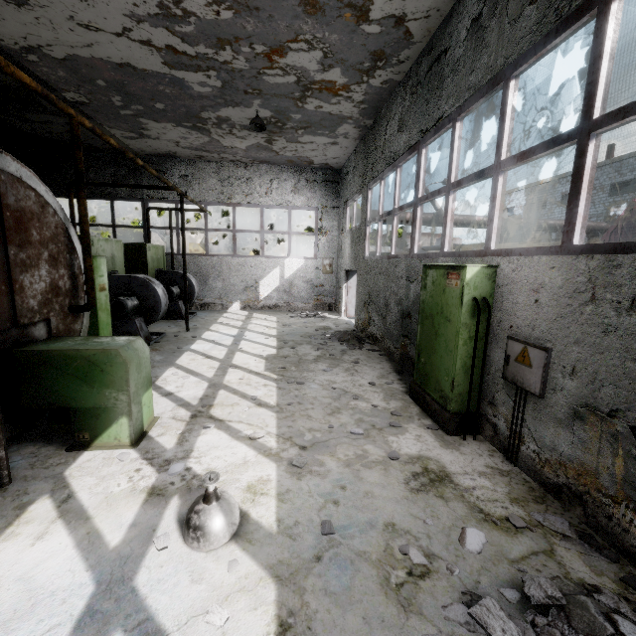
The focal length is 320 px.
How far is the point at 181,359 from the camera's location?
25.9 feet

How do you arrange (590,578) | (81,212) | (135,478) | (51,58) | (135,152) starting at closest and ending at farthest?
(590,578) < (135,478) < (81,212) < (51,58) < (135,152)

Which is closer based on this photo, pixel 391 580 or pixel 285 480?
pixel 391 580

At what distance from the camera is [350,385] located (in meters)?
6.52

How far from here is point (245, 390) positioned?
6121mm

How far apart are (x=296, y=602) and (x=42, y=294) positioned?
16.5 feet

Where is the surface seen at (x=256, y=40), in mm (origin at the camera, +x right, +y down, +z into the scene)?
(-1254, -5698, 6523)

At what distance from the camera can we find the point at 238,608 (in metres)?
2.28

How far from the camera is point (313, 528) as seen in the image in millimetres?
2984

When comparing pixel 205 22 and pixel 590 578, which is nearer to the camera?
pixel 590 578

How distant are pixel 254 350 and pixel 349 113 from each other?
761cm

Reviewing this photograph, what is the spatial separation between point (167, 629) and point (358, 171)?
497 inches

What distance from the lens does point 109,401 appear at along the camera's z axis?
4.07 meters

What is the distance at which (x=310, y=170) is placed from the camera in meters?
15.2

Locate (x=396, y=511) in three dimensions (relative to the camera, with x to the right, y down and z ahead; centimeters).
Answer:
(79, 196, 322)

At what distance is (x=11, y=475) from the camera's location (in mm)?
3578

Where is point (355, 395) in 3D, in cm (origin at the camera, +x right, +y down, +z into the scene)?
(70, 144, 595)

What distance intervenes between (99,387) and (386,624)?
3910 millimetres

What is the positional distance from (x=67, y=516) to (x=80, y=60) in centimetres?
948

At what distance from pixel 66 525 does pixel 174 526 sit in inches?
39.0

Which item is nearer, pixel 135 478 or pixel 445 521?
pixel 445 521

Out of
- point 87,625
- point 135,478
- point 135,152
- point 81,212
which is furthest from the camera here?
point 135,152

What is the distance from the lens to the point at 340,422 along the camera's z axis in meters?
4.96
